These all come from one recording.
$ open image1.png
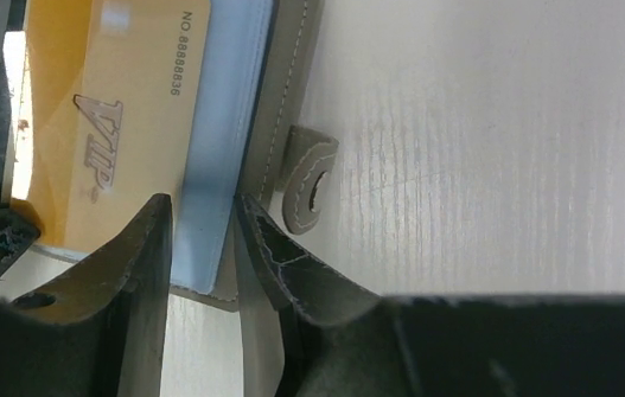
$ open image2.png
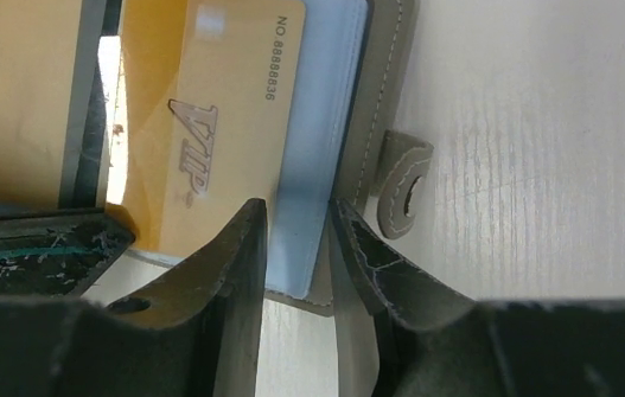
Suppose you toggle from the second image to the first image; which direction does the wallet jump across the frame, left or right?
left
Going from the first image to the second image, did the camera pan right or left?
left
